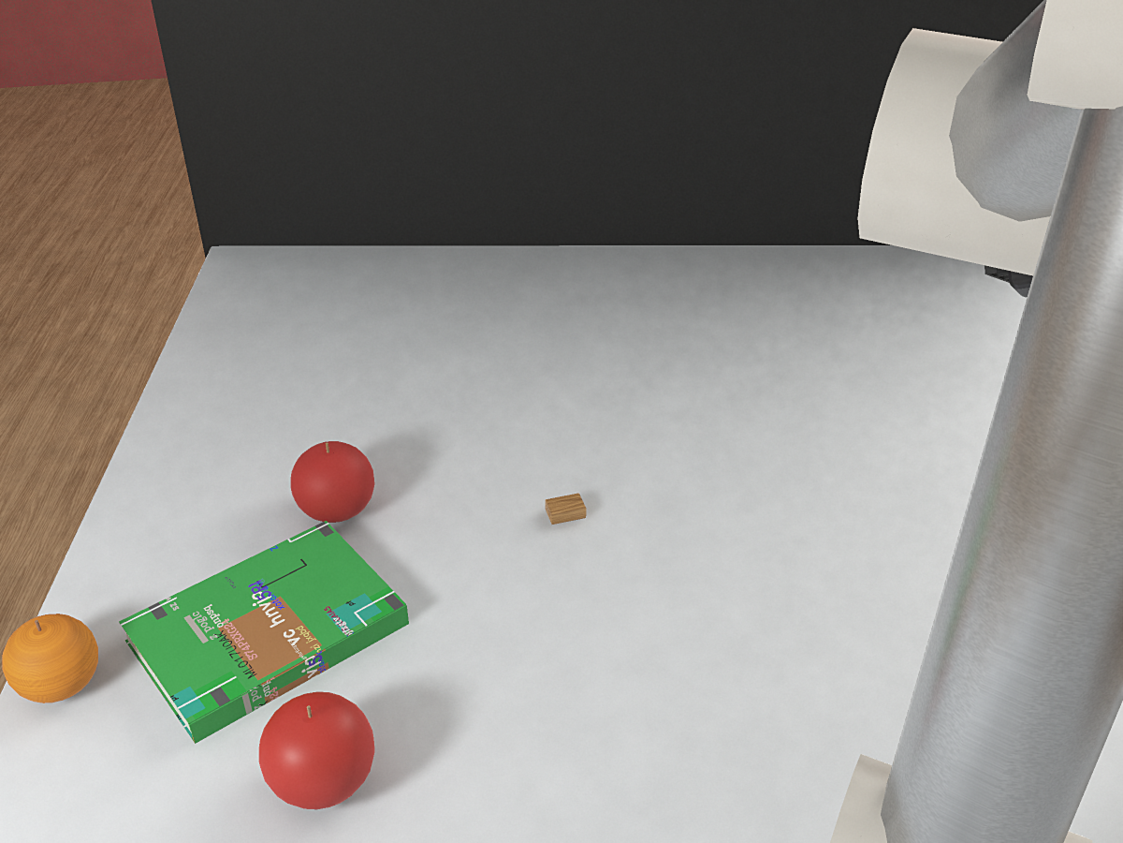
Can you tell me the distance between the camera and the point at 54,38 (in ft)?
12.959

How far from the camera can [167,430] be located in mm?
1209

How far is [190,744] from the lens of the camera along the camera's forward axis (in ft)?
2.951

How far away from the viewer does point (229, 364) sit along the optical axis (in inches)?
51.27

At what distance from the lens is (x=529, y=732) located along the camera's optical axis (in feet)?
2.979

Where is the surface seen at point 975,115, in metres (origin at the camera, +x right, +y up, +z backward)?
(0.183, 0.135, -0.517)

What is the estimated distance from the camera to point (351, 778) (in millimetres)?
824

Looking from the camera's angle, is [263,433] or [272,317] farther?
[272,317]

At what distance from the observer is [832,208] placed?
148.6cm

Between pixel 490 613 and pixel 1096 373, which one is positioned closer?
pixel 1096 373

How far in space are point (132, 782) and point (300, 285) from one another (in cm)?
71.5

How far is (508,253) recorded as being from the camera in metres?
1.500

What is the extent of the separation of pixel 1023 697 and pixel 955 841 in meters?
0.095

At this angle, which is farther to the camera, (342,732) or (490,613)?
(490,613)

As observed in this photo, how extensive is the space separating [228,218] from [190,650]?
716 millimetres

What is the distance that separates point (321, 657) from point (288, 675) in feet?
0.098

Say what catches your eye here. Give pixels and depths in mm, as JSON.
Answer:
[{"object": "book", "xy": [262, 628], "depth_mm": 962}]

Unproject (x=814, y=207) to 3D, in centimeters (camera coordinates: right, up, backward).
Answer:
(32.2, 27.2, -148.5)
